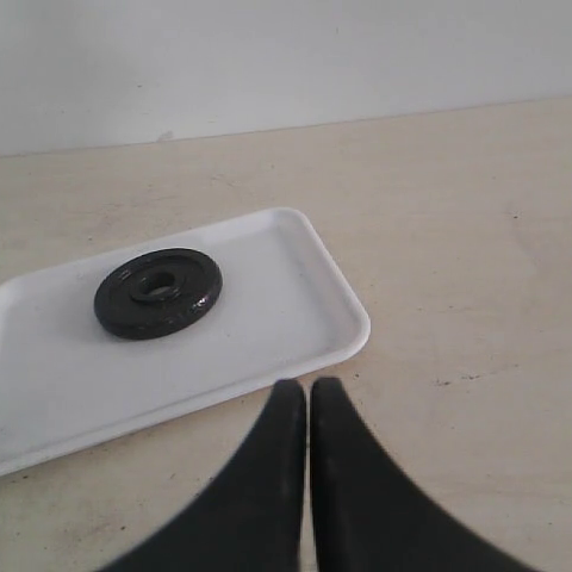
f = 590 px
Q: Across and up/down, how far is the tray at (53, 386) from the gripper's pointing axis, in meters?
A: 0.164 meters to the left, then 0.138 meters down
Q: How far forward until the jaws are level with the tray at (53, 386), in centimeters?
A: 23.1 centimeters
